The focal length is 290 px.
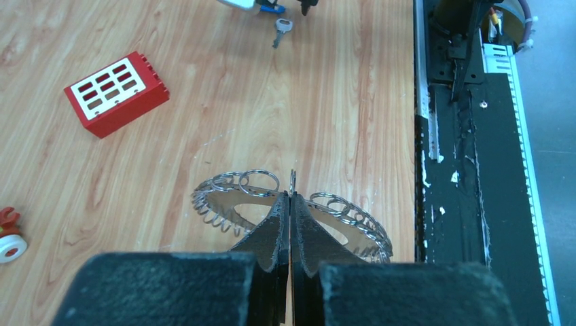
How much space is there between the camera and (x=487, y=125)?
35.4 cm

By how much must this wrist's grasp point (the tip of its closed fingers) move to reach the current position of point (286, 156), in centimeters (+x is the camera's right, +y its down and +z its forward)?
(-0.6, -2.8, 19.7)

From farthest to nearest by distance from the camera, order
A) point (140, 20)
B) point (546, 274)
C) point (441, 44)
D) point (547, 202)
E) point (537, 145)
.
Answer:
point (140, 20)
point (441, 44)
point (537, 145)
point (547, 202)
point (546, 274)

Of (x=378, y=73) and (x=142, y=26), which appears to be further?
(x=142, y=26)

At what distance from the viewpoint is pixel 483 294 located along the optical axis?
0.03 metres

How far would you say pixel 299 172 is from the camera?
34.0cm

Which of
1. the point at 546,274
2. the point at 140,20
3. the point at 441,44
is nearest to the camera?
the point at 546,274

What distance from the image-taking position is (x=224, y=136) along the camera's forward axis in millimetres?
356

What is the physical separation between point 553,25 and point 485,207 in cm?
30.1

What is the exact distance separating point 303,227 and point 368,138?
0.27 metres

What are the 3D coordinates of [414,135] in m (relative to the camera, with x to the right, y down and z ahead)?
(0.146, -0.037, 0.355)

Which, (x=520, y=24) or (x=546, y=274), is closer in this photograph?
(x=546, y=274)

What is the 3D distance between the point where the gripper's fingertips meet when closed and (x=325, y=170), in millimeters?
195

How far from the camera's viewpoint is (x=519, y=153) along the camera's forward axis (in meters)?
0.34

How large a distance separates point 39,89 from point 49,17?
125 millimetres

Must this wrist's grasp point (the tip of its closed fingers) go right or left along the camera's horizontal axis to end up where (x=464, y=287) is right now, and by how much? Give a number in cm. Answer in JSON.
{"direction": "right", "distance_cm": 2.1}

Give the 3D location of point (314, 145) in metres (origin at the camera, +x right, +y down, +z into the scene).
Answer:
(0.025, -0.024, 0.351)

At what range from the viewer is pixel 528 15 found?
1.320 ft

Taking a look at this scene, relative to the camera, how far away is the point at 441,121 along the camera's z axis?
0.36 meters

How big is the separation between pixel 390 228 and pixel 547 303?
0.542 feet

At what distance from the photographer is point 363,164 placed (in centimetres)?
34.3

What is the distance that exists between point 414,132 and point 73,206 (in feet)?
1.33

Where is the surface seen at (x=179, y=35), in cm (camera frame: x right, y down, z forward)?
(-15.9, -18.3, 40.9)

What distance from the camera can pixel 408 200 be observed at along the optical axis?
12.90 inches

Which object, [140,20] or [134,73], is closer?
[134,73]

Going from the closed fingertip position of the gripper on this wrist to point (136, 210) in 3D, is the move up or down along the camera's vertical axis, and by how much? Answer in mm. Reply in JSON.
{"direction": "down", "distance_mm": 33}

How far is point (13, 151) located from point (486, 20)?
0.65 meters
